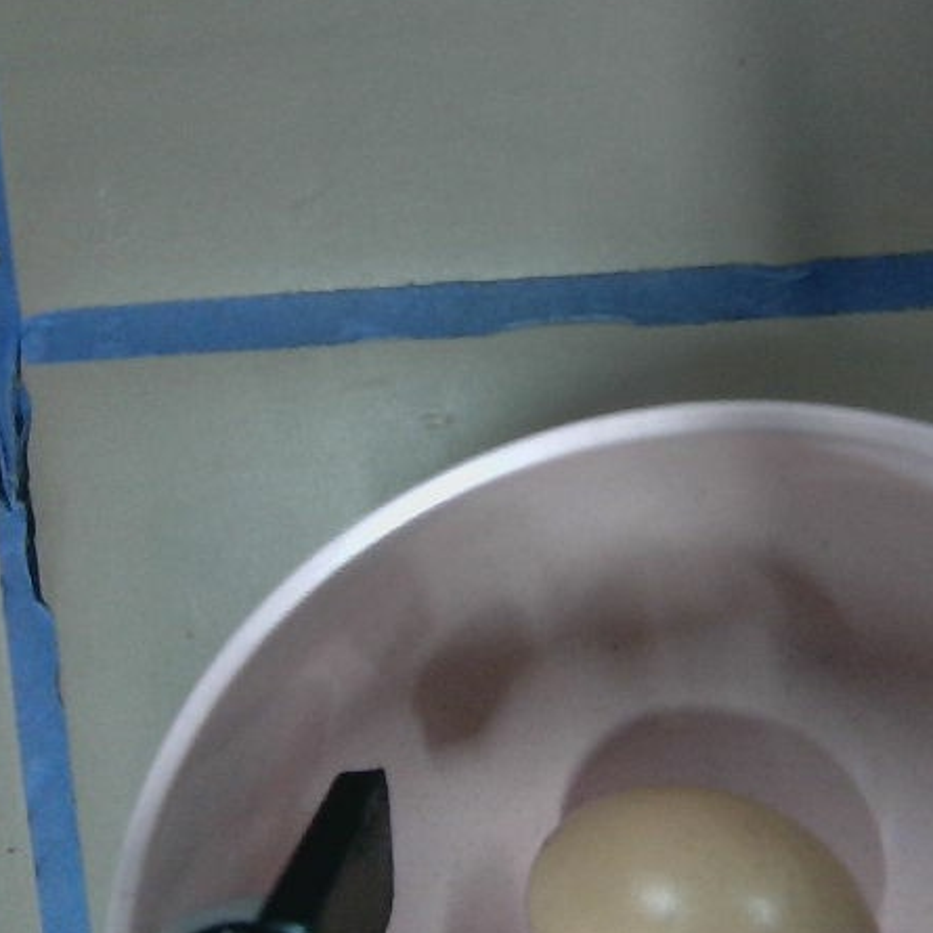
Operator: How far sideways must you move the gripper to be aligned with the egg?
Robot: left 4 millimetres
